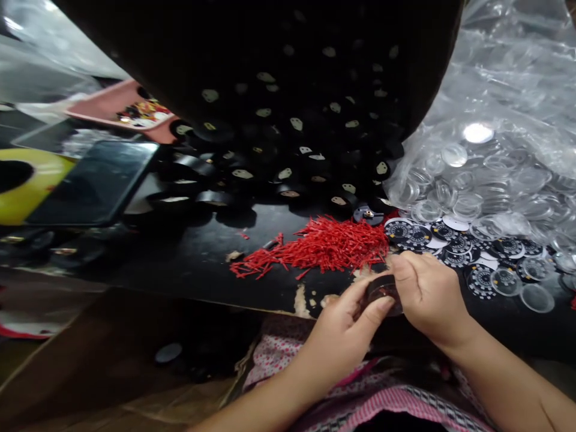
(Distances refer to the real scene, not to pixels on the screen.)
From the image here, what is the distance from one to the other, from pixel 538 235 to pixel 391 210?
0.801ft

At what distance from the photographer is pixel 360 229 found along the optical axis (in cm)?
26.2

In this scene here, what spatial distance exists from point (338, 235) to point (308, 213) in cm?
7.9

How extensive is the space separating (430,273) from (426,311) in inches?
1.65

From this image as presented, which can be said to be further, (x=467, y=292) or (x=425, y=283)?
(x=467, y=292)

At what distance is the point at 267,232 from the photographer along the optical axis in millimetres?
332

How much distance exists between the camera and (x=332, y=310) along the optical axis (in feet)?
0.608

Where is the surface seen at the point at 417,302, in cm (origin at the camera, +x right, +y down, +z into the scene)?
(10.4, 10.2, 14.0)

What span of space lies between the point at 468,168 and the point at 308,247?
30.1cm

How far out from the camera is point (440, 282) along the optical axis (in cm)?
13.5

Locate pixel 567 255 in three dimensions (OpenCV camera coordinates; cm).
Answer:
(43.2, 9.1, 16.2)

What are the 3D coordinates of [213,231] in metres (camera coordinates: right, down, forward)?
(-0.100, 0.032, 0.360)

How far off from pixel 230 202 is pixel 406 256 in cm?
28.1

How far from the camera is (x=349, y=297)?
0.609ft

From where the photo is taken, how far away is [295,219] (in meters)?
0.332

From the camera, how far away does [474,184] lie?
0.757 ft

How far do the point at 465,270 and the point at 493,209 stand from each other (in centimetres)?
14.8

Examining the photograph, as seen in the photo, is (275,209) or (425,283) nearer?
(425,283)

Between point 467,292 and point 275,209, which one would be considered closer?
point 467,292

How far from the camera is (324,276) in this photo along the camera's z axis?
0.270 m

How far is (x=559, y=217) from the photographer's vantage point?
0.168 metres
